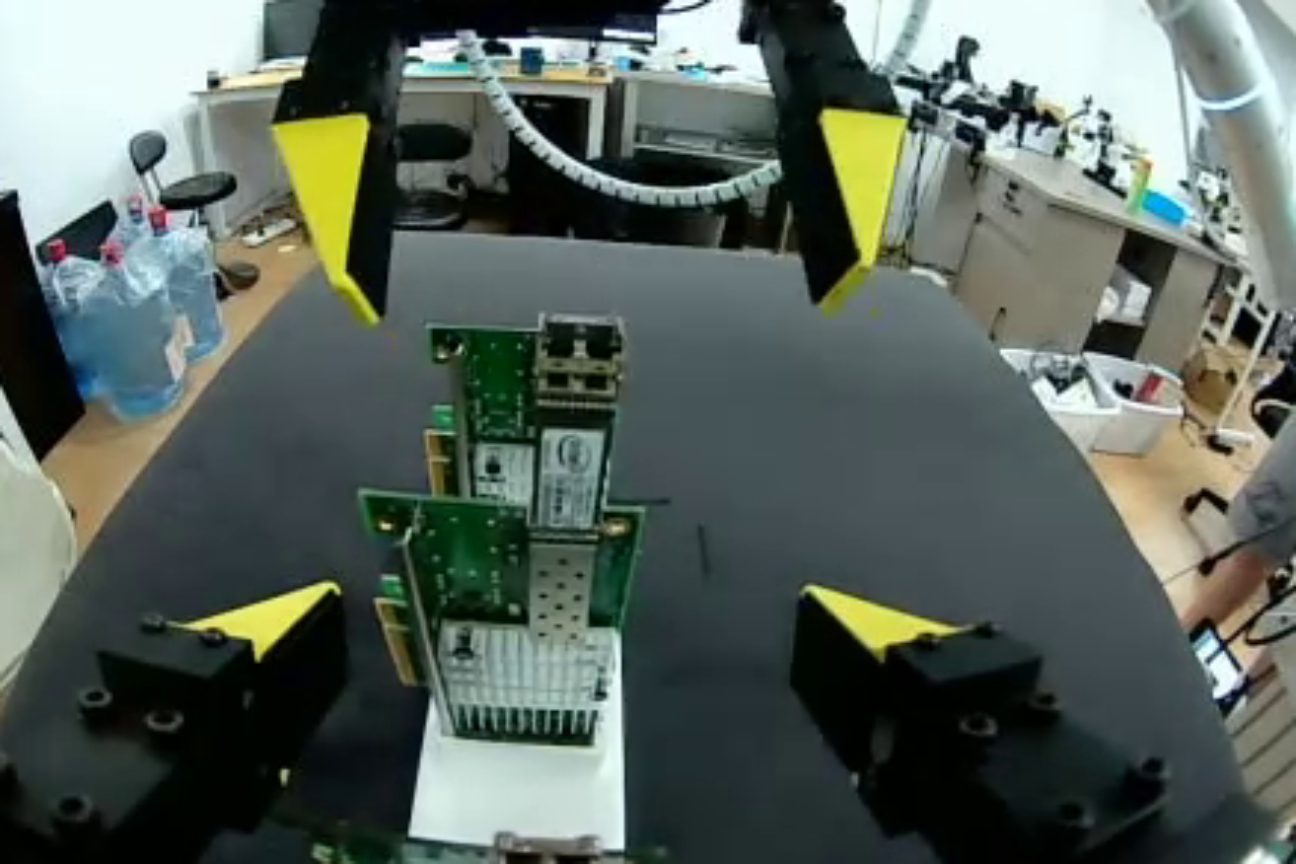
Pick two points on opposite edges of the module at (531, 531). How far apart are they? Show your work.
Real size ≈ 6.5 cm
Endpoints: (371, 531), (640, 531)
Size in the image = 640 - 371 = 269 px
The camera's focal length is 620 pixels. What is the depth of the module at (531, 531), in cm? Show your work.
Distance = focal length × real size / size in the image = 620 × 6.5 / 269 = 15.0 cm
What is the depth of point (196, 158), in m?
2.325
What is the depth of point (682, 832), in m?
0.188
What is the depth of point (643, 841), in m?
0.186
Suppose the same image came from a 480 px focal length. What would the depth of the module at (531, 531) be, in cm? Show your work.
Distance = focal length × real size / size in the image = 480 × 6.5 / 269 = 11.6 cm
